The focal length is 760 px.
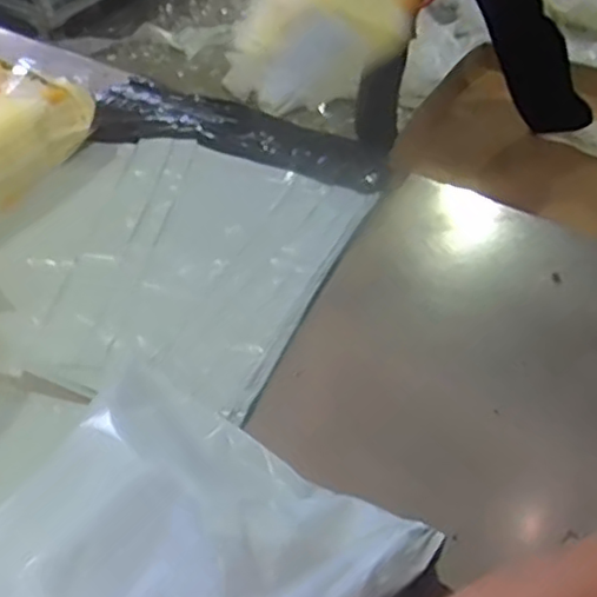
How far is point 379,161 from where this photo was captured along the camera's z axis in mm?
1008

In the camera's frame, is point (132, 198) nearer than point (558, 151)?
Yes

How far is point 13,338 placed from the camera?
0.830m

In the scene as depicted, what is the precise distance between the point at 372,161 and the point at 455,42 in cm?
182.0

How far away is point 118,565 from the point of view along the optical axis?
1.704 ft

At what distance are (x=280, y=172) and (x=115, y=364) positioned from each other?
34.1 centimetres

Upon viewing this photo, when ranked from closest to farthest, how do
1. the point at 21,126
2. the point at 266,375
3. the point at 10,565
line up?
the point at 10,565 < the point at 266,375 < the point at 21,126

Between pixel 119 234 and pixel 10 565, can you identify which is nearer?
pixel 10 565

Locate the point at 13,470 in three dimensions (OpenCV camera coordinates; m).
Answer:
(-0.267, 0.160, 0.718)

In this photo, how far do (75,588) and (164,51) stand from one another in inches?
99.68

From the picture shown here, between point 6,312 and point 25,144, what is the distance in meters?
0.237

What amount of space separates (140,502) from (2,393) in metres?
0.303

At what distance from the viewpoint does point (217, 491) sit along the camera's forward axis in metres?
0.573

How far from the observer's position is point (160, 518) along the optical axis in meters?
0.538

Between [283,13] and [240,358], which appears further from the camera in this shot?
[283,13]

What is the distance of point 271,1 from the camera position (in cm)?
93.9

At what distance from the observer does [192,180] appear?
993 millimetres

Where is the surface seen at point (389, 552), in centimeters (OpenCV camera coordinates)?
(6.4, 17.9, 55.7)

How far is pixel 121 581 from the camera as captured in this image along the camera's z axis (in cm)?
51.2

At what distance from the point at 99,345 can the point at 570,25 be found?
1.258 m

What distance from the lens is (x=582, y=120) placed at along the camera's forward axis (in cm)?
223.3

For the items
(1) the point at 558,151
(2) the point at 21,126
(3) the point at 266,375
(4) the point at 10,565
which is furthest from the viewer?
(1) the point at 558,151

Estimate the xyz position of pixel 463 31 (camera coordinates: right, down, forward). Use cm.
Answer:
(56.6, -91.7, 254.1)
